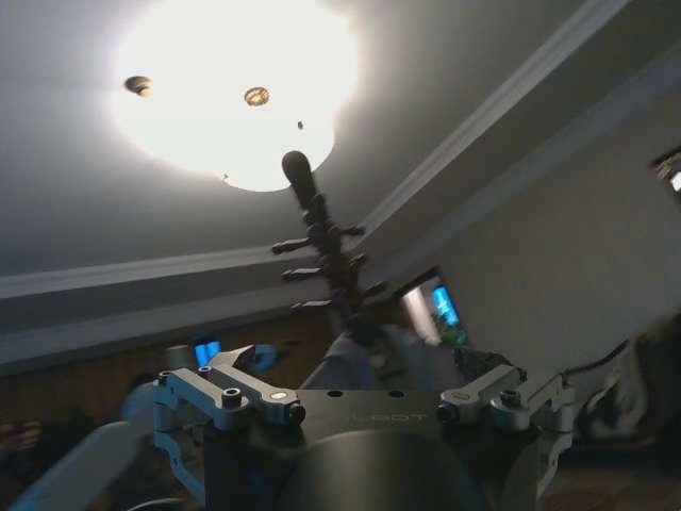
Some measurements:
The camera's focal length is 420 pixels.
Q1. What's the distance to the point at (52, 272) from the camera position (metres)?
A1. 3.01 m

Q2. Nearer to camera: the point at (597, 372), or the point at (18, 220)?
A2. the point at (18, 220)

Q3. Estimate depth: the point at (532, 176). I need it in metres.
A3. 3.81 m

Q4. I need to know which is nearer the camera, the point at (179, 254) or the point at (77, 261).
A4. the point at (77, 261)

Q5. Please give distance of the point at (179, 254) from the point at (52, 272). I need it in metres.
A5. 0.90 m

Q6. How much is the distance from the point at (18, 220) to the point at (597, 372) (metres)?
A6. 4.33 m

